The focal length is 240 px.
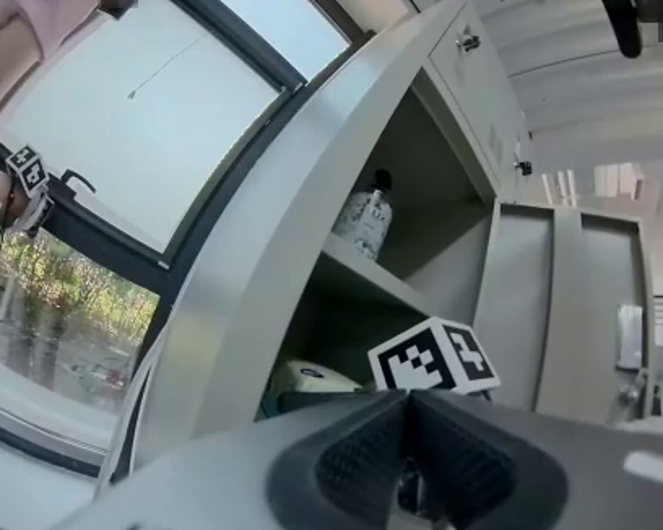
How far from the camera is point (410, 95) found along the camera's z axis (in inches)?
9.40

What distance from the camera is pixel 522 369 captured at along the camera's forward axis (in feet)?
0.711

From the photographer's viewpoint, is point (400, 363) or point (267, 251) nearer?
point (267, 251)

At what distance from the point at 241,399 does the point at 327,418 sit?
0.188 ft

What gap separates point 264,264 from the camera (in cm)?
12.2

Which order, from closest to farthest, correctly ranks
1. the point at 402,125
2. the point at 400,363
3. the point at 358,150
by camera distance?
the point at 358,150
the point at 400,363
the point at 402,125

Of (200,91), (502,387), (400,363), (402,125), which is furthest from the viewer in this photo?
(200,91)

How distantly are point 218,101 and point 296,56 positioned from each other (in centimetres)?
39.8

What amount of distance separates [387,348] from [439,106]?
0.889 feet

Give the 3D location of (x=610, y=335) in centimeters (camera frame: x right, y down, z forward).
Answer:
(32.8, 8.9, 16.9)

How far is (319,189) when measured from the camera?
0.139 meters

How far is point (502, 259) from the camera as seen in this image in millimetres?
290

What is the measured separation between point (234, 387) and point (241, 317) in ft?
0.110

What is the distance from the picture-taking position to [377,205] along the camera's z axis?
0.296 meters

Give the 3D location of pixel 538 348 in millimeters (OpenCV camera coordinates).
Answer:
(239, 102, 213)

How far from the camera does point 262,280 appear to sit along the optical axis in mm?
121

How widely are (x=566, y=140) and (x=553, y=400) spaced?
179.4 centimetres

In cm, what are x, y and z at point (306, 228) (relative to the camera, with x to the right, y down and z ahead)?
(-1.4, -2.0, 13.5)

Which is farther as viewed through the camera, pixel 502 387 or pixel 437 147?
pixel 437 147

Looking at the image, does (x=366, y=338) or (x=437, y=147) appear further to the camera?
(x=366, y=338)

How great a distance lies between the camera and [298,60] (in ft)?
2.713

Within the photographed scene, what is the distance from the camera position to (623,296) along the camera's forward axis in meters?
0.172

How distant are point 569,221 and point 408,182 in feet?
0.887
